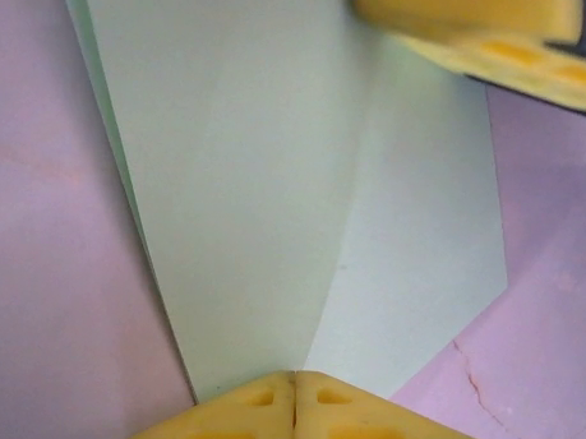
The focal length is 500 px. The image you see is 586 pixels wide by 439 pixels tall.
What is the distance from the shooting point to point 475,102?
12.8 centimetres

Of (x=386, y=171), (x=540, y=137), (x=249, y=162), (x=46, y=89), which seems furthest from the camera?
(x=540, y=137)

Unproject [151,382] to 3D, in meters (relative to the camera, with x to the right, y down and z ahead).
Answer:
(-0.022, 0.025, 0.077)

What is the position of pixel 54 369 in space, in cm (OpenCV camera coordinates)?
(-3.2, 2.0, 6.7)

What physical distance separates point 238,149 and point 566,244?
14.1 centimetres

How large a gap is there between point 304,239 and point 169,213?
0.093 ft

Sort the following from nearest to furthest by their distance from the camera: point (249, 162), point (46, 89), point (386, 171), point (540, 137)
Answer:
point (46, 89), point (249, 162), point (386, 171), point (540, 137)

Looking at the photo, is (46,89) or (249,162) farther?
(249,162)

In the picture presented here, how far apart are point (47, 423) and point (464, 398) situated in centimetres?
11.1

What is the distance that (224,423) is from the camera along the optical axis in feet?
0.24

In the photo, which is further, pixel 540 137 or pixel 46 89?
pixel 540 137

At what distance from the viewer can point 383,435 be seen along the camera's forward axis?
2.82 inches

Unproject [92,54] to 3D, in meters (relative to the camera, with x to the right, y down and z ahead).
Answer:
(-0.027, -0.022, 0.066)

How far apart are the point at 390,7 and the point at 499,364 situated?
0.373 feet

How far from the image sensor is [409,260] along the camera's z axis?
0.383 ft

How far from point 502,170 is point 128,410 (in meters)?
0.11

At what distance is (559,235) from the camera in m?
0.17

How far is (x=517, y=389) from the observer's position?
6.41 inches

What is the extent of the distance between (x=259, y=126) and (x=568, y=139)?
129 millimetres

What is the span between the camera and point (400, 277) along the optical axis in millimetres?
115

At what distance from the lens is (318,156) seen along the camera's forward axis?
94 mm

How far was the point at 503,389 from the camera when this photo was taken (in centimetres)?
15.7

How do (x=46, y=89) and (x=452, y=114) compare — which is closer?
(x=46, y=89)
